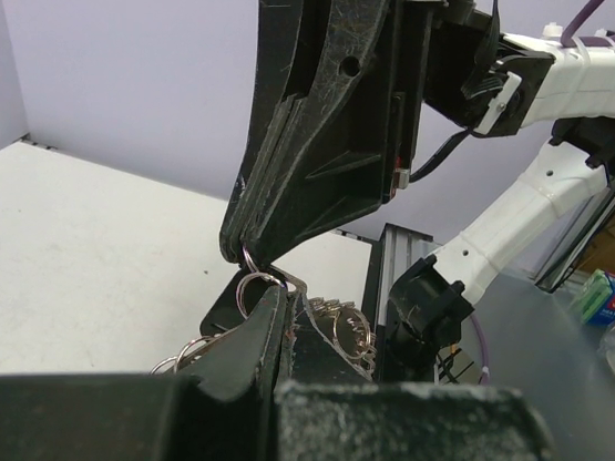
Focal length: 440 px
Depth to the spot at (311,292), please. A rough figure will do. About 65 centimeters.
I want to know how far the spot at (68,8) is from the camera. A rough figure will do. About 72 centimeters.
Is the spot at (30,136) nearer to the camera than the spot at (298,339), or the other way round? The spot at (298,339).
What distance is there between the spot at (115,341) and the spot at (30,136)? A rough figure will do. About 59 centimeters.
What's the distance from my viewpoint to the spot at (115,341)? A rough figure will do. About 51 centimeters.
Give me the range from the camera to the spot at (274,340). A rough figure will do. About 10 centimeters.
Is the spot at (24,47) nearer than 50 centimeters to the camera or not? Answer yes or no. No.
For the log: distance between the spot at (311,292) and the spot at (68,8)? A rough figure will do. About 62 centimeters.
